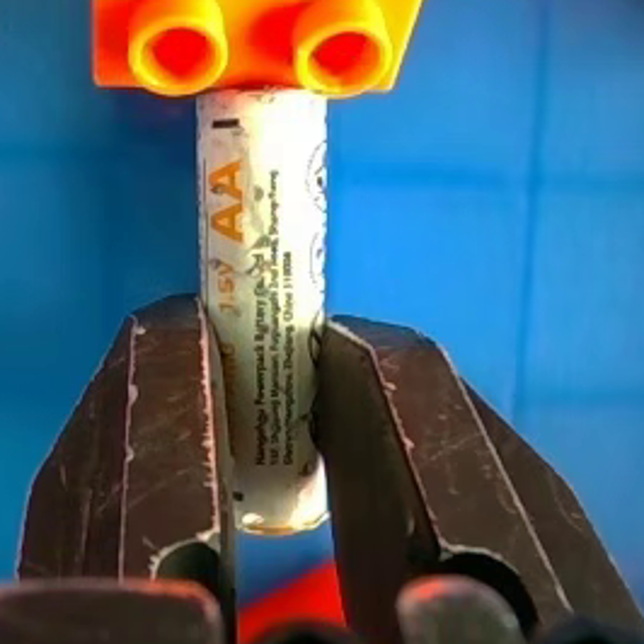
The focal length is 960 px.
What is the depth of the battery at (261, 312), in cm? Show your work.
Physical size ≈ 1.3 cm
Opposite edges: (209, 312), (325, 312)
Size in the image = 325 - 209 = 116 px
Distance from the camera = focal length × physical size / size in the image = 960 × 1.3 / 116 = 10.8 cm
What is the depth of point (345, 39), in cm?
9.1
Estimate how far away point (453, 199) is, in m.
0.12
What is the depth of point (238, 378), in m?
0.11
